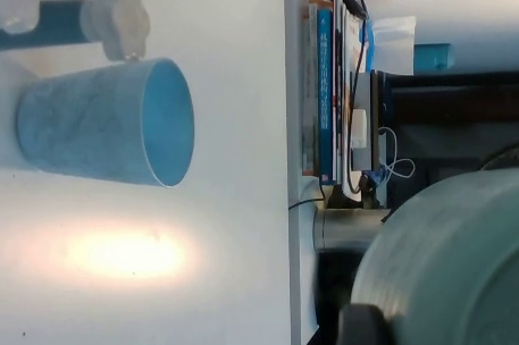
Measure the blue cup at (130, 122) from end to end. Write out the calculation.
Physical size ≈ 11.0 cm
Endpoints: (17, 122), (193, 122)
Size in the image = 193 − 17 = 176 px
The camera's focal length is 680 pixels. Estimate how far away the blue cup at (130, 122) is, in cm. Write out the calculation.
Depth = focal length × physical size / size in the image = 680 × 11.0 / 176 = 42.5 cm
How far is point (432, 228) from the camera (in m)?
0.12
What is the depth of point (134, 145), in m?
0.40
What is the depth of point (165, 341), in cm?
61.9
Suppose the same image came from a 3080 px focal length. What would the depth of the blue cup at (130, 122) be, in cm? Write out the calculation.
Depth = focal length × physical size / size in the image = 3080 × 11.0 / 176 = 192.5 cm
